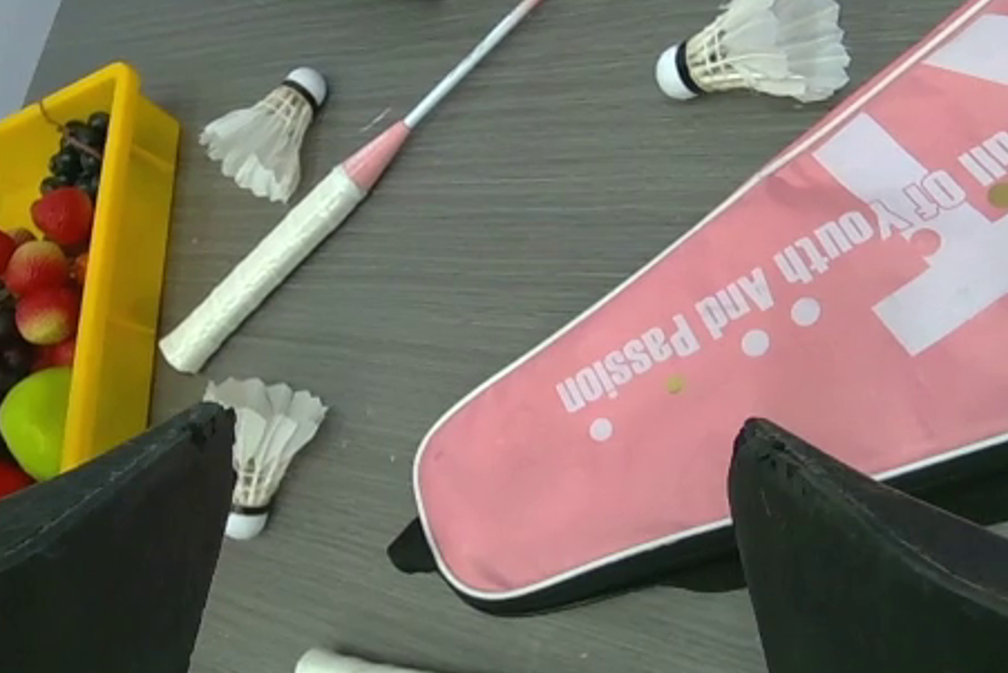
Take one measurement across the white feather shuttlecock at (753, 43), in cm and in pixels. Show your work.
Physical span ≈ 5.6 cm
Opposite edges: (722, 10), (808, 101)
Span in pixels = √((808 - 722)² + (101 - 10)²) = 125 px
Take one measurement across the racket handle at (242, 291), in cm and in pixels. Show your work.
Physical span ≈ 16.0 cm
Opposite edges: (171, 363), (353, 182)
Span in pixels = √((353 - 171)² + (363 - 182)²) = 257 px
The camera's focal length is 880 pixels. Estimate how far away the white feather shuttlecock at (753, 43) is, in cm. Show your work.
Depth = focal length × physical span / span in pixels = 880 × 5.6 / 125 = 39.4 cm
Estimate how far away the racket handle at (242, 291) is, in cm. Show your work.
Depth = focal length × physical span / span in pixels = 880 × 16.0 / 257 = 54.8 cm
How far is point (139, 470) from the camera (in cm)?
11.3
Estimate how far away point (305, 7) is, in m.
0.61
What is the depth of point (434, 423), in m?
0.46
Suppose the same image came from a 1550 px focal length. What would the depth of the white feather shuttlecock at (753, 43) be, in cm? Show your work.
Depth = focal length × physical span / span in pixels = 1550 × 5.6 / 125 = 69.4 cm
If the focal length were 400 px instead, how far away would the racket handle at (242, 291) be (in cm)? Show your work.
Depth = focal length × physical span / span in pixels = 400 × 16.0 / 257 = 24.9 cm
